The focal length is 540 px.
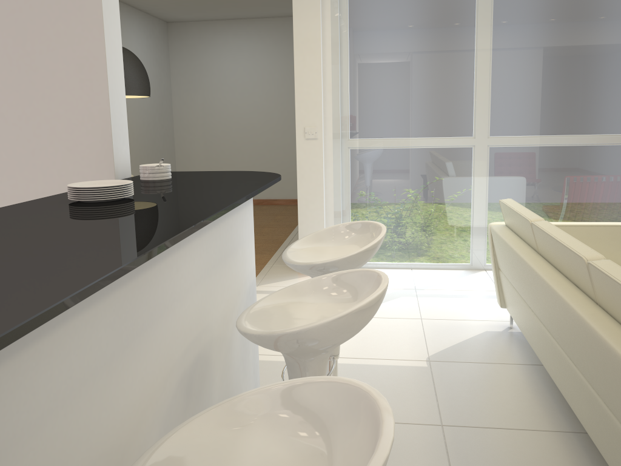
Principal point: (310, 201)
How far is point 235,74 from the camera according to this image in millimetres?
9266

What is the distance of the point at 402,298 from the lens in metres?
4.40

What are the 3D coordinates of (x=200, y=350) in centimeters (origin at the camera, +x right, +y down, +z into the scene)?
(-34, 47, 168)

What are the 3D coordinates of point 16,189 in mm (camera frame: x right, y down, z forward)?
(-1368, -54, 2495)

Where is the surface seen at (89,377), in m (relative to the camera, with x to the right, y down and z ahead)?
(-0.43, 0.34, 1.05)

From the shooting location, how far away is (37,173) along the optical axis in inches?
97.2

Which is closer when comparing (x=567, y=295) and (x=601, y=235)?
(x=567, y=295)

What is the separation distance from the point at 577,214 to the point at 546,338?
9.18 ft

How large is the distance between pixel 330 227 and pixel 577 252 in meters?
1.03

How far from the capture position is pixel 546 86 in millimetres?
4858

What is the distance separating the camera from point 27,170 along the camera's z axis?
2.47 metres

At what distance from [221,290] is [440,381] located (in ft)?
5.46

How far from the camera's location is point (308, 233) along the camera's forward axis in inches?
204

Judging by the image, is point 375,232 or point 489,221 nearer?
point 375,232

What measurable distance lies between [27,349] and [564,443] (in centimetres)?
238

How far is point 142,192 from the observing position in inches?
78.6

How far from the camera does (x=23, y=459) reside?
0.85 m

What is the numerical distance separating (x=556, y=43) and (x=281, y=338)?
14.7 feet

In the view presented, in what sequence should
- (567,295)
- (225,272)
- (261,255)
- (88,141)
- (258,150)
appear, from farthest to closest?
(258,150)
(261,255)
(88,141)
(567,295)
(225,272)

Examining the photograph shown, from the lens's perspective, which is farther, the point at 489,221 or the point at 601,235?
the point at 489,221

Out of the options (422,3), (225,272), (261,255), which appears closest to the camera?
(225,272)

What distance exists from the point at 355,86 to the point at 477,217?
1699 mm

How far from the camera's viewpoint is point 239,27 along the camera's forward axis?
9.13 meters
